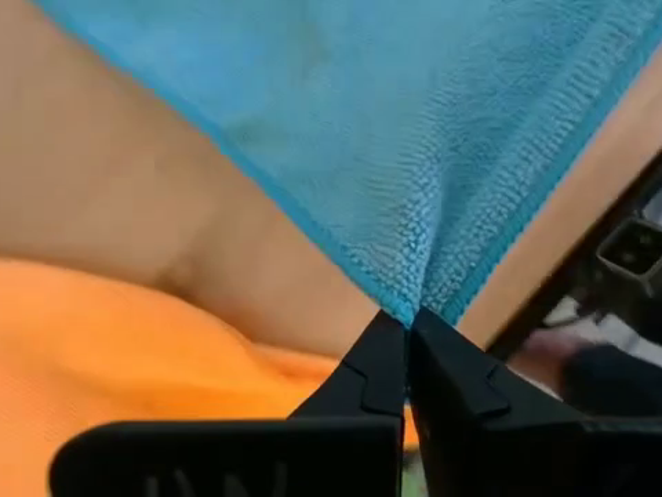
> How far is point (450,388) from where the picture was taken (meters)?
0.066 meters.
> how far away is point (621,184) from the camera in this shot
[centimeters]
34.4 centimeters.
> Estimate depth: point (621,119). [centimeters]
31.9 centimeters.
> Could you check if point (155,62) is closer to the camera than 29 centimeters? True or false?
True.
